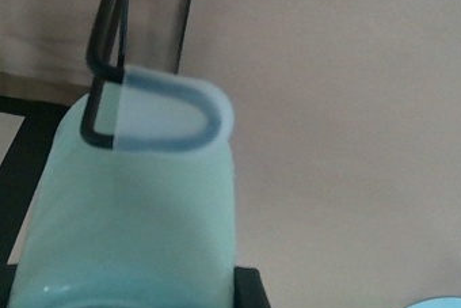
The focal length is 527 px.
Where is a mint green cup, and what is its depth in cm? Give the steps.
Pixel: (122, 247)
Endpoints: (23, 248), (232, 300)
Apparent size = sqrt((232 - 23)^2 + (300 - 248)^2) = 215 px
Real size: about 5.6 cm
Distance from the camera = focal length * real size / apparent size = 527 * 5.6 / 215 = 13.7 cm
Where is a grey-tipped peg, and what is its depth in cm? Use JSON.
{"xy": [163, 114], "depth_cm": 11.0}
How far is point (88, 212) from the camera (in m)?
0.14
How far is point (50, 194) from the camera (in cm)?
15.2
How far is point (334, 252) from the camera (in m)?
0.34
